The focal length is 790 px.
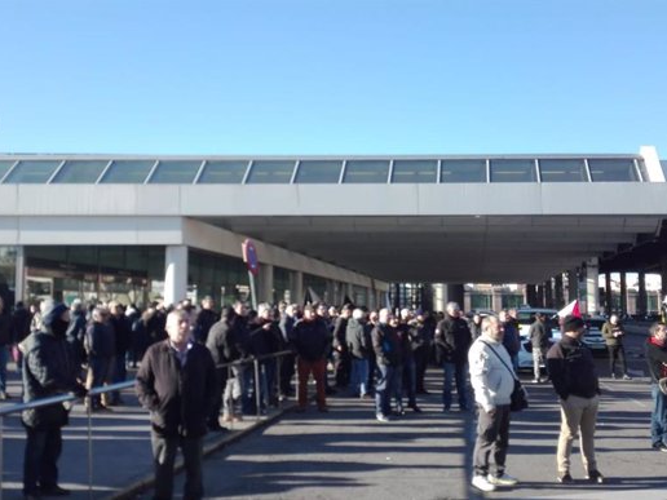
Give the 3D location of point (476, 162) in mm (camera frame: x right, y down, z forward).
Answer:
(3977, -2450, 22191)

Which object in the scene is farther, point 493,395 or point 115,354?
point 115,354

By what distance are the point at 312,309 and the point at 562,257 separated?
23540mm

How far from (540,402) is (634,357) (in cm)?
1551

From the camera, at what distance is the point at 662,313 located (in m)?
63.3

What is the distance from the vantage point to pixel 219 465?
8.96m

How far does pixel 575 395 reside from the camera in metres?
8.30

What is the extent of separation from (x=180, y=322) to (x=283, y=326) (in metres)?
8.86

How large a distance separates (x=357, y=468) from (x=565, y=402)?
237 centimetres

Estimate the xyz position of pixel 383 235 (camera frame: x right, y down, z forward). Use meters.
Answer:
(1.61, -0.46, 25.72)

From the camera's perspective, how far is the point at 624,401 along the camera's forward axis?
15.3 metres

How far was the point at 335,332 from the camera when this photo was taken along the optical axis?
15841 millimetres

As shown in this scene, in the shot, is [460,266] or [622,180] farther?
[460,266]

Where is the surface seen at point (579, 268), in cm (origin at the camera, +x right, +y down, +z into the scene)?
(1338, 98, 4341)

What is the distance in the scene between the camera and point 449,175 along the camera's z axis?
70.0 ft

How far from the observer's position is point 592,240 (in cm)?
2674

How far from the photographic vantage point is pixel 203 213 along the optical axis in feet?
64.4

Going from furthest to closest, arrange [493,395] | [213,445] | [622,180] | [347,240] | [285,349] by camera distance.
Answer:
[347,240] → [622,180] → [285,349] → [213,445] → [493,395]

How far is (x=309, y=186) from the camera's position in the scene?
19679 millimetres

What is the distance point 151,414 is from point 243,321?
20.3 feet

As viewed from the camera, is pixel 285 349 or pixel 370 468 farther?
pixel 285 349

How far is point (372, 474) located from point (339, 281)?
113 ft

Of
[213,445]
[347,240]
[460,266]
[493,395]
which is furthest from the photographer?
[460,266]
